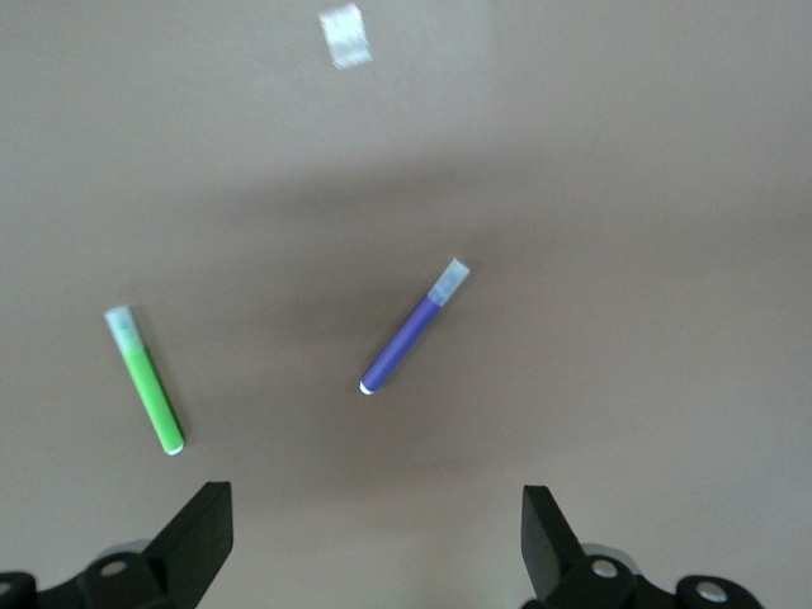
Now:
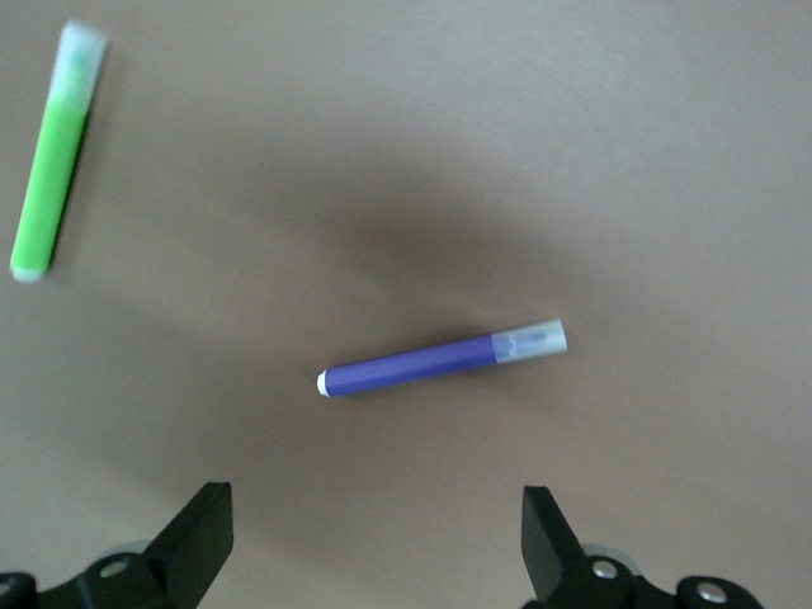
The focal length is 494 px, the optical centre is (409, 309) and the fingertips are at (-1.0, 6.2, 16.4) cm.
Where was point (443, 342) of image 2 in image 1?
[407, 317]
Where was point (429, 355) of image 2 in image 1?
[405, 330]
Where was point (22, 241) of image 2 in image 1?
[163, 436]
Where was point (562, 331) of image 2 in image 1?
[459, 263]
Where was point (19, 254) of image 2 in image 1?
[166, 442]
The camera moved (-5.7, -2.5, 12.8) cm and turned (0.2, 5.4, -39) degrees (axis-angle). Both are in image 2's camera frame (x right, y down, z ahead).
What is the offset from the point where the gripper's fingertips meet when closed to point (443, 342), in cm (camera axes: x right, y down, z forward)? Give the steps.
In image 1: (407, 317)
Lens distortion: small
With the camera's turn undone = (407, 317) rotated by (-0.2, -5.4, 39) degrees = (359, 300)
Parallax in x = 359 - 443 = -84 px
Pixels from centre = 359 - 409 = -50 px
Depth = (focal length * move right - pixels from centre * move ahead) / parallax = (494 * (-5.7) - (-50) * 12.8) / (-84) = (-2815.8 - (-640)) / (-84) = -2175.8 / (-84) = 25.9 cm
Right of the camera = (x - centre x) * depth / focal length = (443 - 409) * 25.9 / 494 = 1.8 cm
Down from the camera = (y - centre y) * depth / focal length = (342 - 309) * 25.9 / 494 = 1.7 cm
Offset = (right, down, depth) - fingertips = (1.8, 1.7, 25.9) - (-1.0, 6.2, 16.4) = (2.8, -4.5, 9.5) cm
Between the fingers? no
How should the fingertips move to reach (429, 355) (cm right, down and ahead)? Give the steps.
In image 1: (405, 330)
Lens distortion: small
With the camera's turn undone = (405, 330) rotated by (-0.2, -5.4, 39) degrees = (349, 309)
Parallax in x = 349 - 429 = -80 px
Pixels from centre = 349 - 409 = -60 px
Depth = (focal length * move right - pixels from centre * move ahead) / parallax = (494 * (-5.7) - (-60) * 12.8) / (-80) = (-2815.8 - (-768)) / (-80) = -2047.8 / (-80) = 25.6 cm
Right of the camera = (x - centre x) * depth / focal length = (429 - 409) * 25.6 / 494 = 1.0 cm
Down from the camera = (y - centre y) * depth / focal length = (355 - 309) * 25.6 / 494 = 2.4 cm
Offset = (right, down, depth) - fingertips = (1.0, 2.4, 25.6) - (-1.0, 6.2, 16.4) = (2.0, -3.8, 9.2) cm
Between the fingers? no
